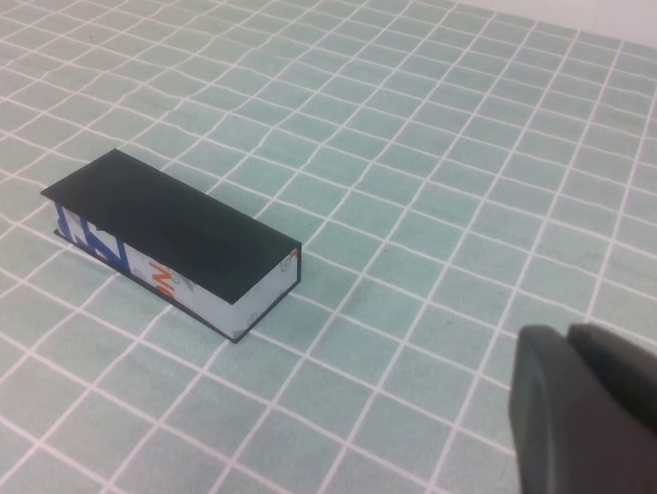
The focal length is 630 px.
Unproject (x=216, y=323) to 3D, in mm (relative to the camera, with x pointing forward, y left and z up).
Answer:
(395, 70, -48)

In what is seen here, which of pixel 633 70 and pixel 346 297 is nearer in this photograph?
pixel 346 297

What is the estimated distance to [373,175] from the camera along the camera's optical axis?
21.05 inches

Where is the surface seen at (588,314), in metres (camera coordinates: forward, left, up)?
(0.424, -0.173, -0.045)

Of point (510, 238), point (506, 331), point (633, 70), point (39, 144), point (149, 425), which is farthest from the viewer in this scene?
point (633, 70)

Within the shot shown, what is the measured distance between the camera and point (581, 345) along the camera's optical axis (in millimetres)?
105

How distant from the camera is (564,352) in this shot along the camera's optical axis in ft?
0.332

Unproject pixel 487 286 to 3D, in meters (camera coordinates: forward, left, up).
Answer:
(0.440, -0.110, -0.028)

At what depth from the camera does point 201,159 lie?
0.550 metres

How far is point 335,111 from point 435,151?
0.364 ft

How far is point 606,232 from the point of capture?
1.602 ft

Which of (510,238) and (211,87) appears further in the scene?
(211,87)

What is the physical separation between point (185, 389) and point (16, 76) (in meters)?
0.447

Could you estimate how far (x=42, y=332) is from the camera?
1.264ft

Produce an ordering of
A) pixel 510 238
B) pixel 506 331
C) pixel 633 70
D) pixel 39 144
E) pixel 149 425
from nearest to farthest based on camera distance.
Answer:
pixel 149 425 < pixel 506 331 < pixel 510 238 < pixel 39 144 < pixel 633 70

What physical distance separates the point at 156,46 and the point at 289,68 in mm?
152

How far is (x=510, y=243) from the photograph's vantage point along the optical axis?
1.555ft

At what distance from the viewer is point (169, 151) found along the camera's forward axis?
1.828ft

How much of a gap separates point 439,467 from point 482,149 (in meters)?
0.320

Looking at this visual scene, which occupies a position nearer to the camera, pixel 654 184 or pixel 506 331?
pixel 506 331

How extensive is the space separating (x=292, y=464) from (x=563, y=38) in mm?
616

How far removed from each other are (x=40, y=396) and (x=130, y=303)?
0.077m

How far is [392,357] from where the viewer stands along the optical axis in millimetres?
389
